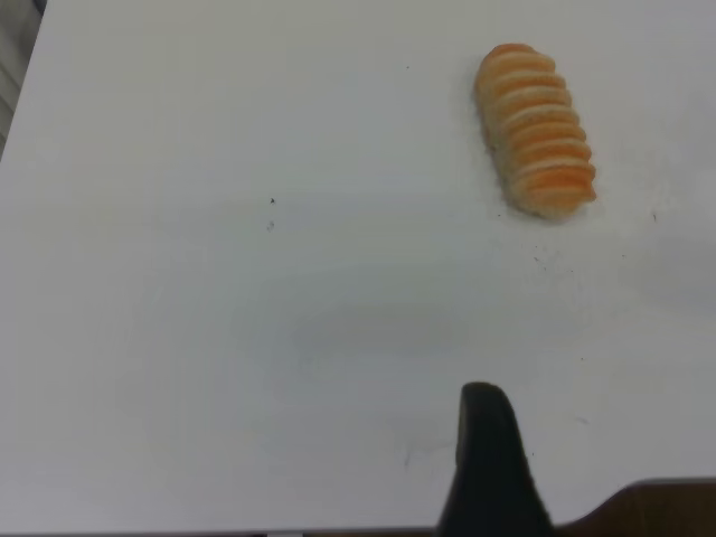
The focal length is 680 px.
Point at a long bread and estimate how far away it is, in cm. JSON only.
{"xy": [536, 131], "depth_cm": 47.4}
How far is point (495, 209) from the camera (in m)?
0.495
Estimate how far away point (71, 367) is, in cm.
44.9
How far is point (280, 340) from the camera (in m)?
0.453
